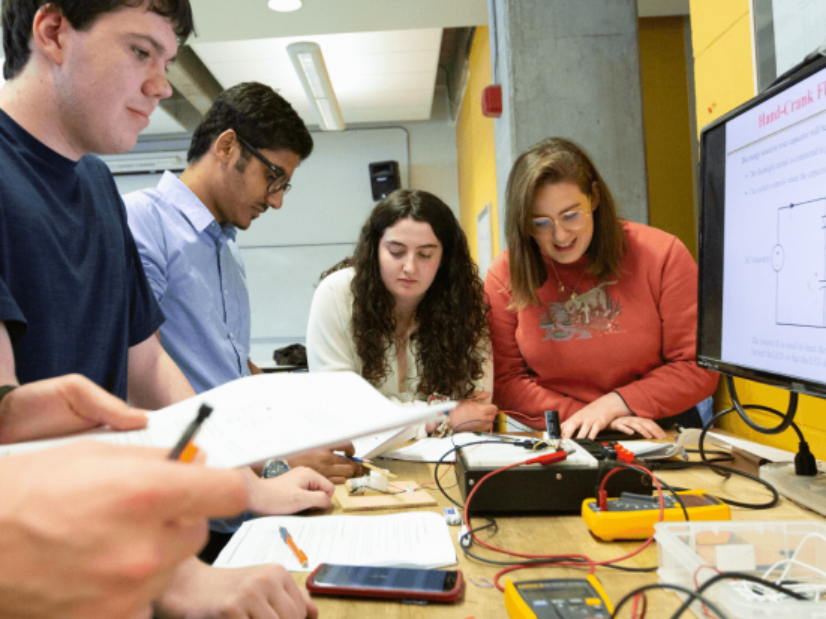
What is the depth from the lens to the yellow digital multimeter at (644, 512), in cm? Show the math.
Edge pixels: (583, 518), (730, 510)
True span across the view ≈ 19.2 cm
Apparent span = sqrt((730 - 583)^2 + (518 - 510)^2) = 147 px
Focal length ≈ 740 px
Depth = focal length * true span / apparent span = 740 * 19.2 / 147 = 96.7 cm
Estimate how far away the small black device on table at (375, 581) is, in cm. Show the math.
Edge pixels: (307, 578), (464, 587)
True span across the view ≈ 17.0 cm
Apparent span = sqrt((464 - 307)^2 + (587 - 578)^2) = 157 px
Depth = focal length * true span / apparent span = 740 * 17.0 / 157 = 80.1 cm
